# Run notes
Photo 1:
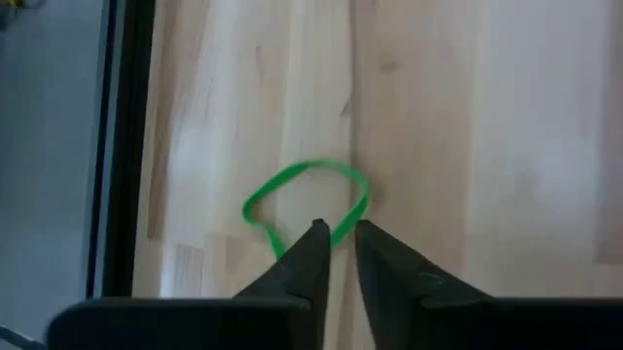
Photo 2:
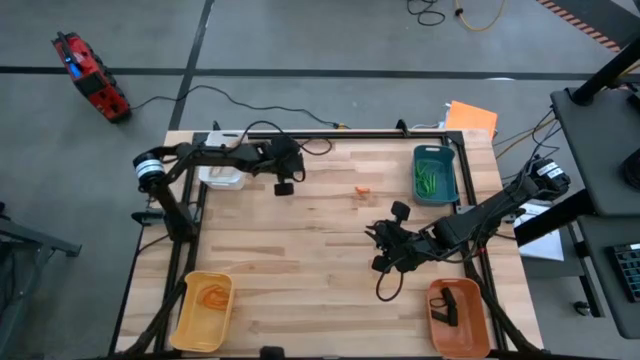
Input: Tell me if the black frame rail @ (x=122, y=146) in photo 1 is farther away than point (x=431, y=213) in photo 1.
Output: yes
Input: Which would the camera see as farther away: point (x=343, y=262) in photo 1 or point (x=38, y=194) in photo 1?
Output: point (x=38, y=194) in photo 1
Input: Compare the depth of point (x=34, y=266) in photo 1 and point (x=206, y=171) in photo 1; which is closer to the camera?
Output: point (x=206, y=171) in photo 1
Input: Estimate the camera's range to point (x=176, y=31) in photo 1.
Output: about 18.7 centimeters
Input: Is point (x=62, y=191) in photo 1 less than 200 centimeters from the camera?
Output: yes
